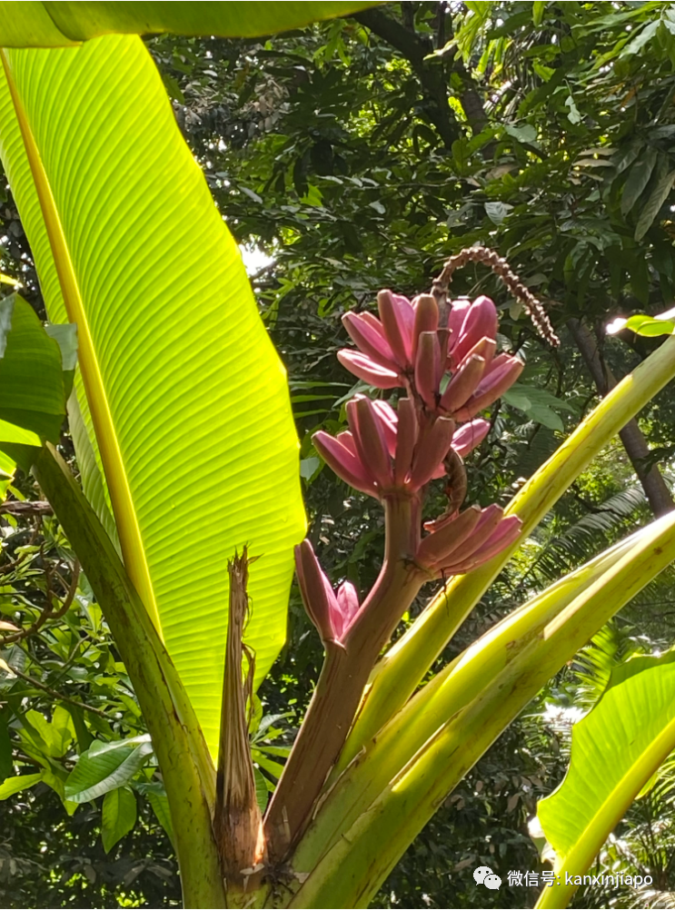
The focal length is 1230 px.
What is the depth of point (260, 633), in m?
1.30
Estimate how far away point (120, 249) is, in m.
1.21
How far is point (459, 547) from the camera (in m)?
1.06
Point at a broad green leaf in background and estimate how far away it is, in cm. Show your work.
Position in the image: (106, 767)
Edges: (65, 793), (149, 740)
Size in the image = √((149 - 65)² + (793 - 740)²) = 99 px
Actual size ≈ 14.0 cm
Depth = focal length × actual size / size in the image = 1230 × 14.0 / 99 = 173.9 cm
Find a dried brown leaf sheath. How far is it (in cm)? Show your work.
Position in the image: (235, 749)
Edges: (235, 555), (238, 885)
Size in the image = √((238 - 235)² + (885 - 555)²) = 330 px
Actual size ≈ 27.9 cm
Depth = focal length × actual size / size in the image = 1230 × 27.9 / 330 = 104.0 cm
